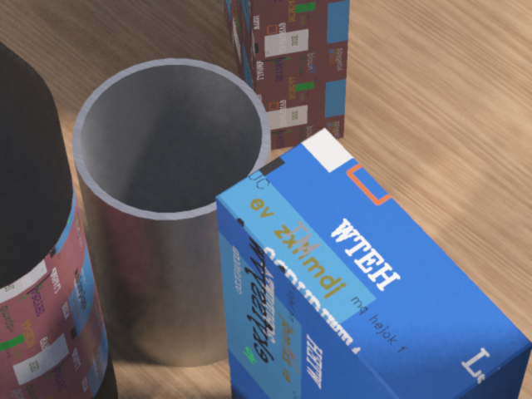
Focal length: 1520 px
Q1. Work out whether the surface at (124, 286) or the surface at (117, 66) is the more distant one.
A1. The surface at (117, 66).

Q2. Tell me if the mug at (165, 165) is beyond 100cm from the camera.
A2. Nope.

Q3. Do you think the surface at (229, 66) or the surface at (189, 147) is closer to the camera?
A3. The surface at (189, 147).

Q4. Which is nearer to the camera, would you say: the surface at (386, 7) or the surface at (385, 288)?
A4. The surface at (385, 288).

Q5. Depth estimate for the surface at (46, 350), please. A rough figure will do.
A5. Roughly 52cm.

